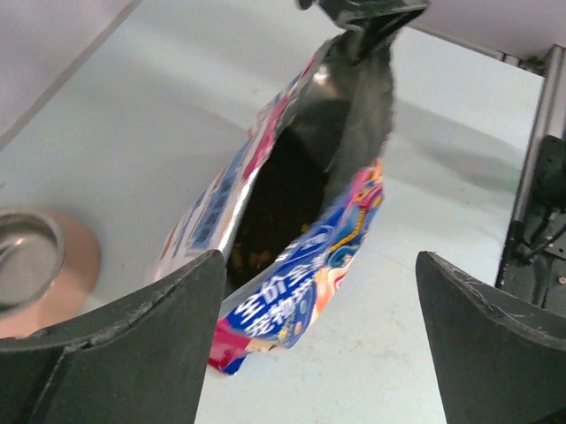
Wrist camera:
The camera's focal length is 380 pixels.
Q1. What distance is the spot at column 557, row 80 from the camera at, in m? Round it. Answer in JSON.
A1. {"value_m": 0.61}

Q2. Of the two, the spot at column 82, row 347 and the spot at column 26, row 93, which one is farther back? Answer in JSON.
A2. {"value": "spot at column 26, row 93"}

Q3. How far from the camera would you say the spot at column 172, row 162 is, in m? Round it. Answer in JSON.
A3. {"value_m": 0.57}

Q4. Which of the two, the spot at column 422, row 265 or the spot at column 210, row 22, is further from the camera? Answer in JSON.
A4. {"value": "spot at column 210, row 22"}

Q5. What's the depth to the spot at column 382, row 239, in m? Round it. Answer in JSON.
A5. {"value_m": 0.51}

Q6. How far is the spot at column 382, row 239 away from the spot at column 26, row 93, in m? Round it. Answer in JSON.
A6. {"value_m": 0.57}

Q7. How far is the spot at column 210, row 22 located from the spot at column 82, row 347, in m? Round it. Answer in JSON.
A7. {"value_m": 0.71}

